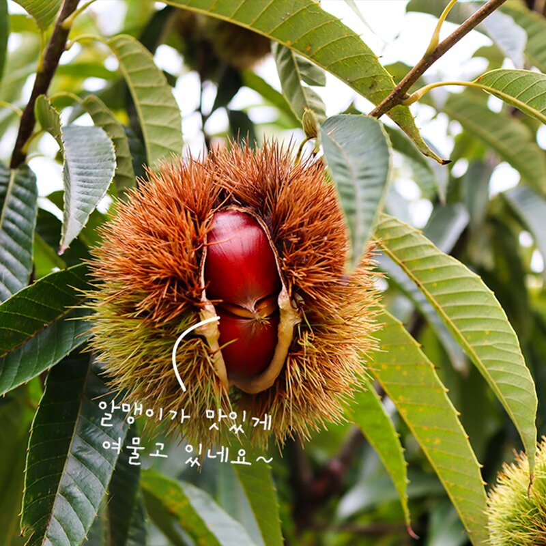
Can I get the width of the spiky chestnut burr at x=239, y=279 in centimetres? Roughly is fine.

Approximately 8 centimetres.

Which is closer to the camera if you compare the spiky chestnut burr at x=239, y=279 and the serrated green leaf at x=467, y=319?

The spiky chestnut burr, by the look of it.

